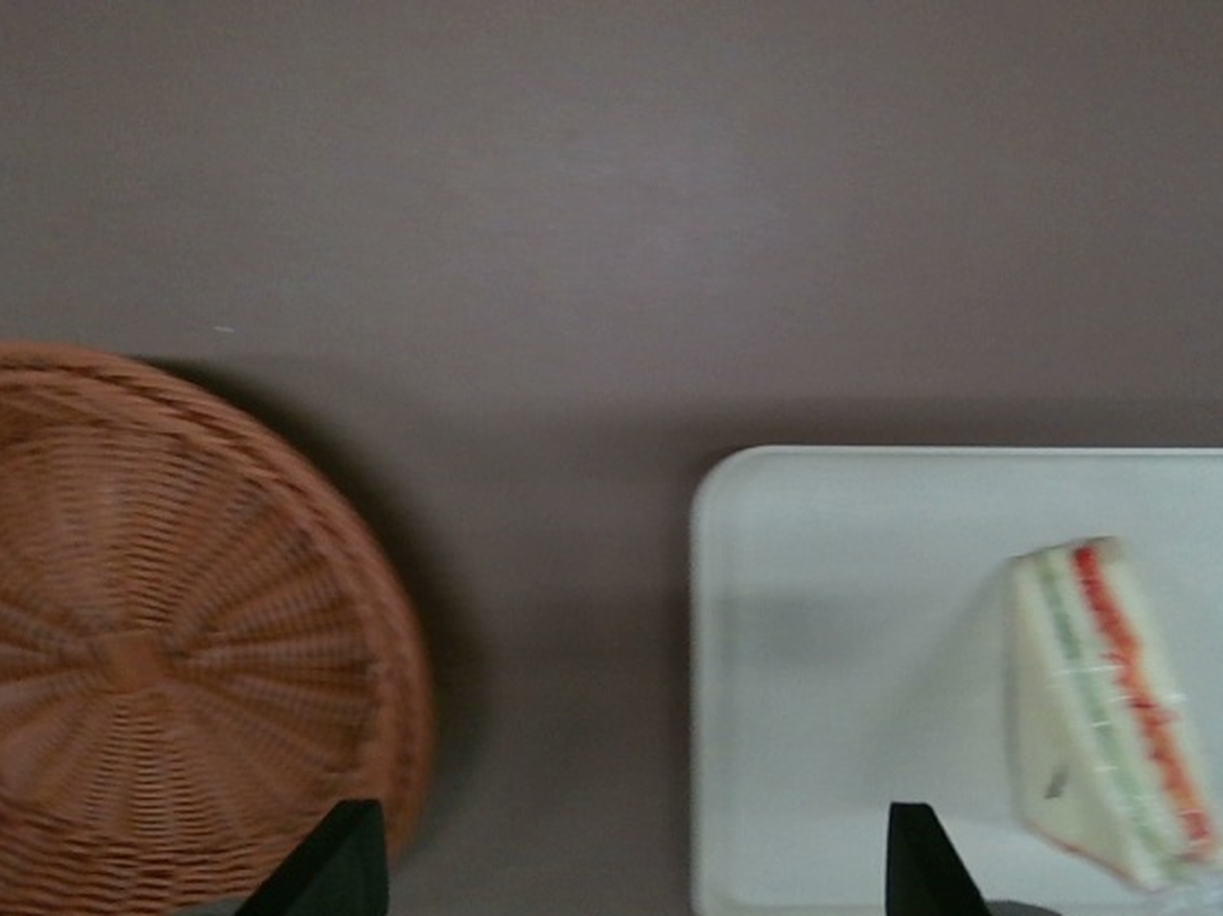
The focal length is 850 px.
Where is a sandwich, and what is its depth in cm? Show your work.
Position in the image: (1107, 712)
Edge pixels: (1035, 552), (1146, 890)
Span in pixels = √((1146 − 1035)² + (890 − 552)²) = 356 px
Actual span ≈ 14.8 cm
Depth = focal length × actual span ÷ span in pixels = 850 × 14.8 ÷ 356 = 35.3 cm
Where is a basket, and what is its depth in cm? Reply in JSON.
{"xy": [174, 662], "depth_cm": 40.0}
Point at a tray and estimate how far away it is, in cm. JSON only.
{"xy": [835, 662], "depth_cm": 41.2}
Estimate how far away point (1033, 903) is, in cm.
44.7
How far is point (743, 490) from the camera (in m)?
0.39
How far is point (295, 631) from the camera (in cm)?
39.4
